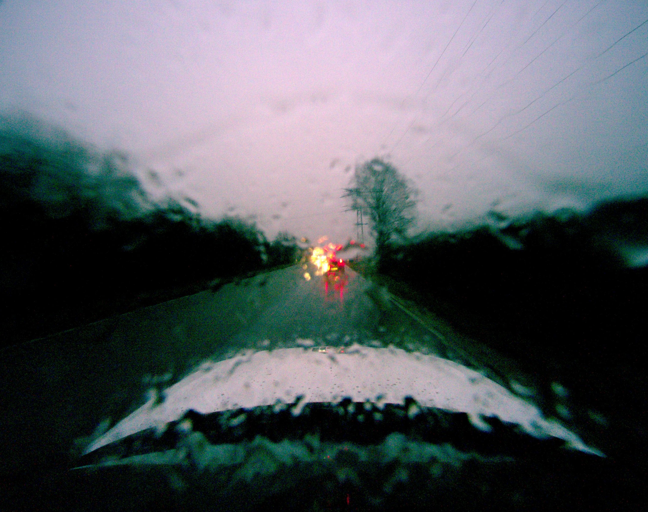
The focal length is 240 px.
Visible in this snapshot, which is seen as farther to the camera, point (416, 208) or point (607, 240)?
point (416, 208)

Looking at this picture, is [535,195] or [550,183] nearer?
[550,183]

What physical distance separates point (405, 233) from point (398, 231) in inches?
123

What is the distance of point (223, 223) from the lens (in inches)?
911

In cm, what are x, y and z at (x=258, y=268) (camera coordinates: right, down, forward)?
(-929, 186, 3234)

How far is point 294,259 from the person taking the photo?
4460cm

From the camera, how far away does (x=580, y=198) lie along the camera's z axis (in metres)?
5.15

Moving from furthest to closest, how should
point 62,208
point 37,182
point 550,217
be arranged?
point 62,208 → point 37,182 → point 550,217

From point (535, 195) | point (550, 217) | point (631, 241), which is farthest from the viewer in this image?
point (535, 195)

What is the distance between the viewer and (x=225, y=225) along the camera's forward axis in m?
23.4

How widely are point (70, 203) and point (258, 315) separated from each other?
1050 centimetres

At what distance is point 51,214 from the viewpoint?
916 centimetres

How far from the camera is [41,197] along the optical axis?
9.12 m

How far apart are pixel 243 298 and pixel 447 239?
27.9 feet

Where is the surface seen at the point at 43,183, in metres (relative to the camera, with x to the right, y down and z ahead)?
(-10.58, -2.62, 9.02)

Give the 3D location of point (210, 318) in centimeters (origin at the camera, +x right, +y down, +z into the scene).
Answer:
(-298, 158, 609)

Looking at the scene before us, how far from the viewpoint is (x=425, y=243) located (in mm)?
13319

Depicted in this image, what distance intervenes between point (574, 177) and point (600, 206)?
974mm

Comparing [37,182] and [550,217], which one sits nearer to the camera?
[550,217]

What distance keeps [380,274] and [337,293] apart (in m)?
3.40

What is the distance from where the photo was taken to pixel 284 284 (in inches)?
496

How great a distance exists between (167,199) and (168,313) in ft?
50.8

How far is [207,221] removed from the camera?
22253 mm
